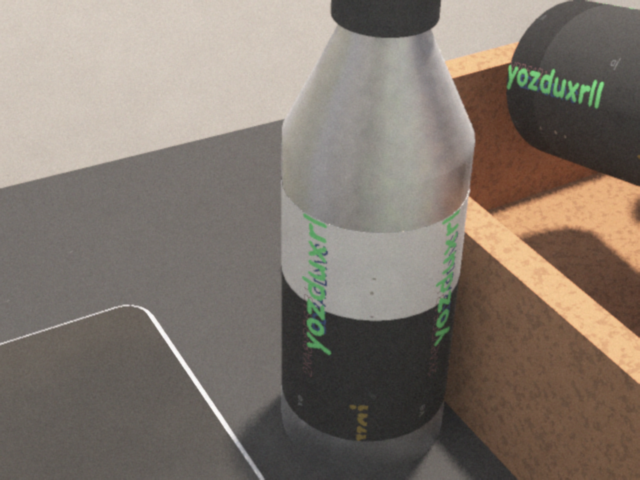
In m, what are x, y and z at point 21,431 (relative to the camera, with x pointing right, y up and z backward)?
(-0.100, -0.064, -0.380)

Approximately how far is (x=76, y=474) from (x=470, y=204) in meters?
0.155

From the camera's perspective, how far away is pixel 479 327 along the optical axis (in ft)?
1.219

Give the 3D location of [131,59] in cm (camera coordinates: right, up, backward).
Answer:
(-15.3, 14.7, -92.3)

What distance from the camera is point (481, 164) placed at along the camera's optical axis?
1.581 feet

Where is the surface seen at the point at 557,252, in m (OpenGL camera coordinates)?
(0.099, -0.005, -0.476)

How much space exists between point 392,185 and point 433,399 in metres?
0.093

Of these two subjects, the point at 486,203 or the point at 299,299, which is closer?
the point at 299,299

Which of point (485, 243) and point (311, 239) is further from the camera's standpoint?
point (485, 243)

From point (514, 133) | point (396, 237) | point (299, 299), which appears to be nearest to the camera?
point (396, 237)

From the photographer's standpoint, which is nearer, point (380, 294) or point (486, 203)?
point (380, 294)

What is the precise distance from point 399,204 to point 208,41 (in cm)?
66.2

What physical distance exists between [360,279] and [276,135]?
233 millimetres

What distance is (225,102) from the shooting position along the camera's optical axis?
0.990m

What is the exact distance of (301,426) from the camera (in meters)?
0.379

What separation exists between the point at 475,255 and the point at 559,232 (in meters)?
0.137

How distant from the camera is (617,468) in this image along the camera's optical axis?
1.073 feet

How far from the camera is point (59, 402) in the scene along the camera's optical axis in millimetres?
391

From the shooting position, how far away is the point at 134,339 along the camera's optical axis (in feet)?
1.371

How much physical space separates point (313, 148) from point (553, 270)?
0.285ft

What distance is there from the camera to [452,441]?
39.1 cm

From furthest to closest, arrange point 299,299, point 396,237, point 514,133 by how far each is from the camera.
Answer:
point 514,133
point 299,299
point 396,237

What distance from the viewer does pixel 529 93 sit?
0.415 metres
